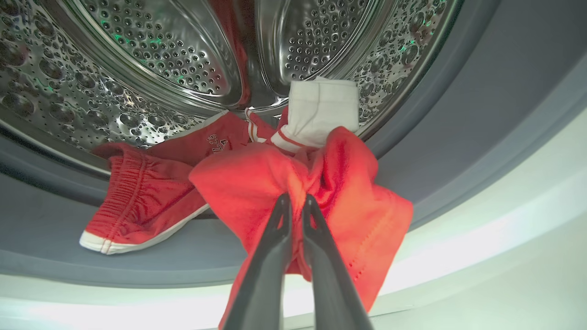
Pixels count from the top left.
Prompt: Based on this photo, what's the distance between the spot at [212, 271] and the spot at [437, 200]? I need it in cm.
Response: 14.3

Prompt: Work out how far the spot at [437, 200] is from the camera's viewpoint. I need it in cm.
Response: 11.0

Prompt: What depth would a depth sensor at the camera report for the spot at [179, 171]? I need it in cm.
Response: 20.4

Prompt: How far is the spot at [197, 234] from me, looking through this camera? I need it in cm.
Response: 16.9

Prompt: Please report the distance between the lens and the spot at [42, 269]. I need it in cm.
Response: 11.4

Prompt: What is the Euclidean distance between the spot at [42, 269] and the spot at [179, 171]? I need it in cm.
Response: 10.8

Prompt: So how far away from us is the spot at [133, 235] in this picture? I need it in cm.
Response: 14.5

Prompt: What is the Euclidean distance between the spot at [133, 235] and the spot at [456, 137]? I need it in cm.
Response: 19.3

